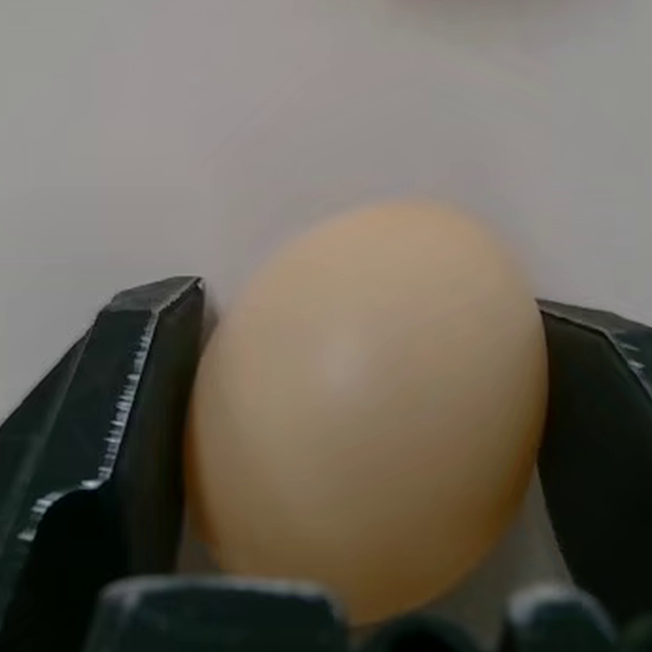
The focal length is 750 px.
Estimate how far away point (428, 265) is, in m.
0.08
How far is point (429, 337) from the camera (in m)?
0.07
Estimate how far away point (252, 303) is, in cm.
8.4
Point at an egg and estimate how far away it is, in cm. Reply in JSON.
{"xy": [367, 416], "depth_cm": 7.2}
